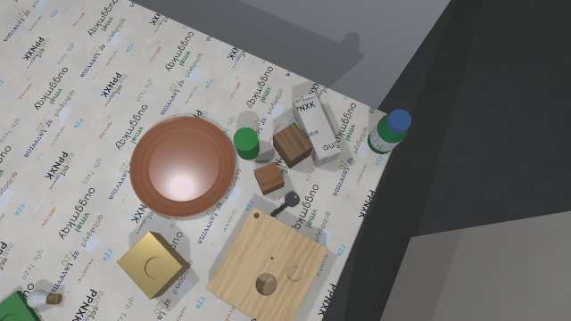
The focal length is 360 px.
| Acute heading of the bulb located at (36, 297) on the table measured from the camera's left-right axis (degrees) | 1 deg |
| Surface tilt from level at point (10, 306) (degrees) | 0 deg |
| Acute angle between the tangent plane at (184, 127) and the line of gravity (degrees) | 73 deg |
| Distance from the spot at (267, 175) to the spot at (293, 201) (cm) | 6 cm |
